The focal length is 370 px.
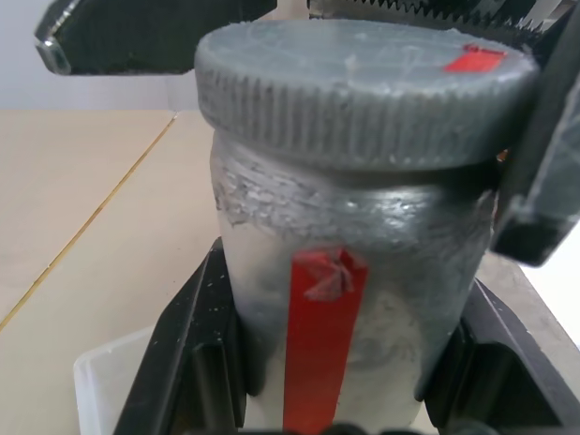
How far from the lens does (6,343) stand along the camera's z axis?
23.6 cm

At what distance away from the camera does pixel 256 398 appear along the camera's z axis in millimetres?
73

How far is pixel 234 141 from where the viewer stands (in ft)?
0.178

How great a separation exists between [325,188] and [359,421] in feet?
0.152

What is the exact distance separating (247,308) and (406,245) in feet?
0.090

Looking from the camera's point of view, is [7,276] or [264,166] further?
[7,276]

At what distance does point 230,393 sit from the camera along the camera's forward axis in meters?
0.064

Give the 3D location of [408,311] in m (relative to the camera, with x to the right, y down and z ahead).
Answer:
(0.018, 0.014, 0.055)

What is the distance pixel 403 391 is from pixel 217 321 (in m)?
0.035

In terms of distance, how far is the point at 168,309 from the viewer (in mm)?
65

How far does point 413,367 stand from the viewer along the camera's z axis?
0.063 meters

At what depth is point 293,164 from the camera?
5.1 cm

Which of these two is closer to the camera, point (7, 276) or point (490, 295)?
point (490, 295)

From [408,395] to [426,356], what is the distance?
1.0 centimetres

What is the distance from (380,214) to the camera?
0.051 meters

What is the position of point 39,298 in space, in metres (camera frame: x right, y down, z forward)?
(-0.184, 0.060, 0.268)
